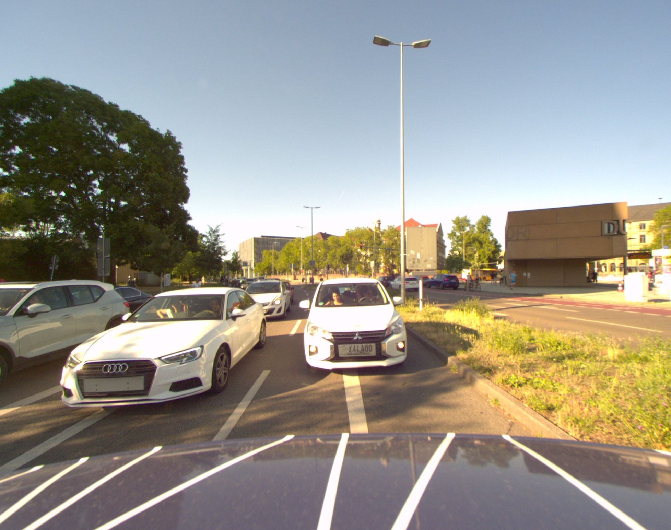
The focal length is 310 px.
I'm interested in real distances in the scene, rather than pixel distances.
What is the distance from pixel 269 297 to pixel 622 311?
14.1 metres

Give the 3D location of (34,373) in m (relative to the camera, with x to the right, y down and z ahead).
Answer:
(-4.86, 1.77, 5.17)

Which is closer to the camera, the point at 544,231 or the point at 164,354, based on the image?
the point at 164,354

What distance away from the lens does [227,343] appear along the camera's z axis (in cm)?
472

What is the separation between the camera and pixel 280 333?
9.33m

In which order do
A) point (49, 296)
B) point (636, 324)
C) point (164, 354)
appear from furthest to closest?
point (636, 324) > point (49, 296) > point (164, 354)

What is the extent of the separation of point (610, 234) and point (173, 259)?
3526 cm

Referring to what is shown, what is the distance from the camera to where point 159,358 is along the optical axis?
146 inches

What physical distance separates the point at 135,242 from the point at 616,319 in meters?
33.5

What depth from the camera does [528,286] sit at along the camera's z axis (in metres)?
32.4

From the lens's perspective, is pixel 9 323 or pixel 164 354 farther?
pixel 9 323

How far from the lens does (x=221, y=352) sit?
172 inches

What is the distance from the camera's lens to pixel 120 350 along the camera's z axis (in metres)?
3.91

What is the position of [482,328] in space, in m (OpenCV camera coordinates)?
(4.14, 1.78, 8.52)

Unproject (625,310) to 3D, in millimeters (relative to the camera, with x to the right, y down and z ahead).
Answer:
(12054, 1908, 12456)

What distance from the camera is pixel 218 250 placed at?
33.0 m

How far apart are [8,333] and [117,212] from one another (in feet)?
92.7

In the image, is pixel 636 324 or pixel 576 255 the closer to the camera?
pixel 636 324

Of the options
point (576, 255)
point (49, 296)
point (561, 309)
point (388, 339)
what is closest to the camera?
point (388, 339)

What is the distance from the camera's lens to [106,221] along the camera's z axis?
29608mm

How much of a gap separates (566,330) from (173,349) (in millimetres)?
10075

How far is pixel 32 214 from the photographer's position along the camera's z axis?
11794mm

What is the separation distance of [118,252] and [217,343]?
95.3ft
